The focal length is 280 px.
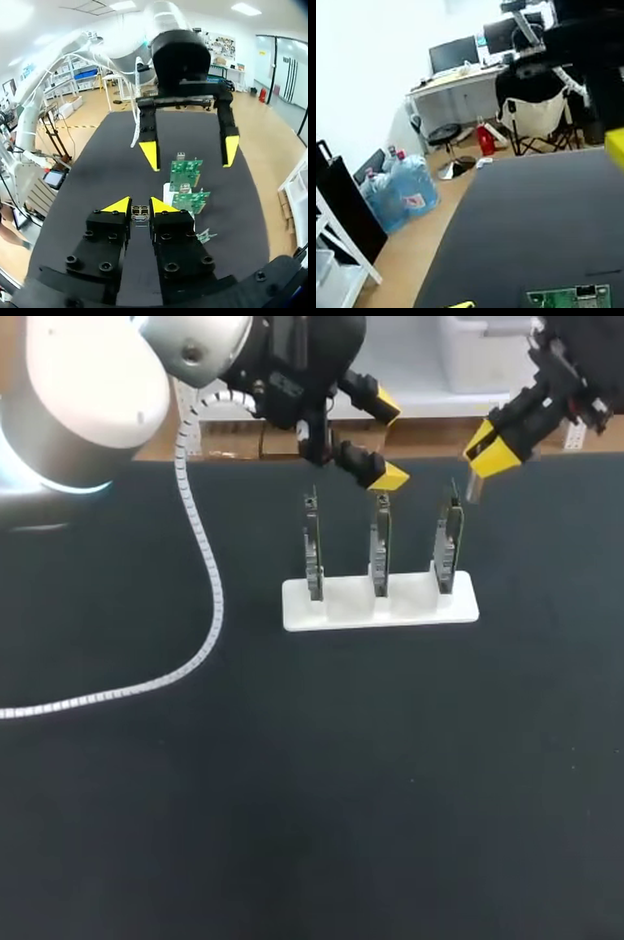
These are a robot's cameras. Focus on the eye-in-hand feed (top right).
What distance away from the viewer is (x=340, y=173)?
1.707 meters

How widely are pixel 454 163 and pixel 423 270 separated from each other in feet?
3.760

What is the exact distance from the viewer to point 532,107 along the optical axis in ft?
5.344

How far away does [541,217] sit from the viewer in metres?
0.480

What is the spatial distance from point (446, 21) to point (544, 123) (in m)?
2.127

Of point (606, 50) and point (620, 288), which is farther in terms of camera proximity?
point (620, 288)

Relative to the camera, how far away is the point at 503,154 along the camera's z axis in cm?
246.3

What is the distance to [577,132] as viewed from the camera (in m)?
2.025

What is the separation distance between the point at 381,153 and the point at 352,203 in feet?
2.522

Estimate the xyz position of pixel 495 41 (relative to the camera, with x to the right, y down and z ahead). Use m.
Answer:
(0.182, -1.167, 2.734)

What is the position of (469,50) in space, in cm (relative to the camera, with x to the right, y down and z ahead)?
(-8.3, -116.9, 304.5)

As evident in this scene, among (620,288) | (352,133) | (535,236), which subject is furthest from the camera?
(352,133)

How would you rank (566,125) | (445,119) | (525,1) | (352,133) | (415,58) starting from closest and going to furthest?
(525,1), (566,125), (352,133), (415,58), (445,119)

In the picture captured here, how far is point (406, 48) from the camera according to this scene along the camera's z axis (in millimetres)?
2863

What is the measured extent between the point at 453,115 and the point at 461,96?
0.849 ft

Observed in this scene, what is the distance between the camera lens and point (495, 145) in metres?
2.565

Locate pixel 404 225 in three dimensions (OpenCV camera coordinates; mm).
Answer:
(-525, 513, 2061)

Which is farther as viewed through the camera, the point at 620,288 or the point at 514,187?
the point at 514,187

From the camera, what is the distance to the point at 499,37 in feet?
8.863

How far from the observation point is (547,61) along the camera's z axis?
15.9 centimetres

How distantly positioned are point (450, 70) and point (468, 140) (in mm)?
841

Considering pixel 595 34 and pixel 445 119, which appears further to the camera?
pixel 445 119

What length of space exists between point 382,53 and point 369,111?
0.609 m
